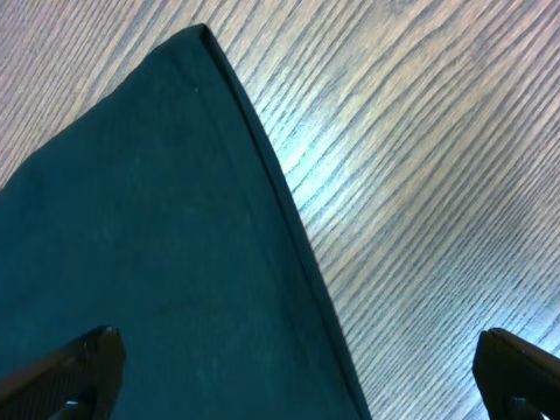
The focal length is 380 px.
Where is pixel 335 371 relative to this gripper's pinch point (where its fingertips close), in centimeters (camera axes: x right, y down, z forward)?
(2.7, 5.7, 11.7)

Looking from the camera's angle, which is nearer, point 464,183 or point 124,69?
point 464,183

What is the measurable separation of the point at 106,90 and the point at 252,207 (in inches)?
4.55

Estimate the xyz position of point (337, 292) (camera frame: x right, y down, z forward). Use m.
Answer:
(0.033, 0.046, 0.211)

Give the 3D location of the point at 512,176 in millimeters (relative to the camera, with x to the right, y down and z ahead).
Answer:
(121, -17, 190)

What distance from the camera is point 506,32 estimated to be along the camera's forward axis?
0.611ft

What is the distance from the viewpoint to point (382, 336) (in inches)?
8.17

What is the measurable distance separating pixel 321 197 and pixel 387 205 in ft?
0.120

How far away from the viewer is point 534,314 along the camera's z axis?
7.52 inches

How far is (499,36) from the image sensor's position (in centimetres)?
18.7

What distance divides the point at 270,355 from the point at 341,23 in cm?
18.8

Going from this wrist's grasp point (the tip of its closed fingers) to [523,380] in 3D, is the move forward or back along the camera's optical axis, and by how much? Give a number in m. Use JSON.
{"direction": "back", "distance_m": 0.021}

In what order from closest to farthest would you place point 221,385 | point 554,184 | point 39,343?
point 554,184 → point 221,385 → point 39,343

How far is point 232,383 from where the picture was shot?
0.221 meters

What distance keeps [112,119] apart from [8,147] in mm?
80

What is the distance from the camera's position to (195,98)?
0.718 ft

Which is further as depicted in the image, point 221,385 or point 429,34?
point 221,385

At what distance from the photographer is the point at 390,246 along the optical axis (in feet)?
0.670

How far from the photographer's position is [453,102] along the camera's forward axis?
193mm

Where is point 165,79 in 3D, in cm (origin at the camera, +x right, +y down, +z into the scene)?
(-6.6, -7.5, 22.2)

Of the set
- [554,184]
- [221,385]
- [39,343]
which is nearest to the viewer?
[554,184]

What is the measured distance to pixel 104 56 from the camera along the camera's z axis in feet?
0.762

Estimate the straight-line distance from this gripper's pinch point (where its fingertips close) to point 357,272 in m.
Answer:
0.120

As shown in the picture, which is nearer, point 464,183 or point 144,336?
point 464,183

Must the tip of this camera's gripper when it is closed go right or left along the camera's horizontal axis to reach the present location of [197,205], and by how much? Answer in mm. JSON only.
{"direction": "left", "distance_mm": 52}

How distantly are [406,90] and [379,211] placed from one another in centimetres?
6.6

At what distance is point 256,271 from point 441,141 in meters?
0.123
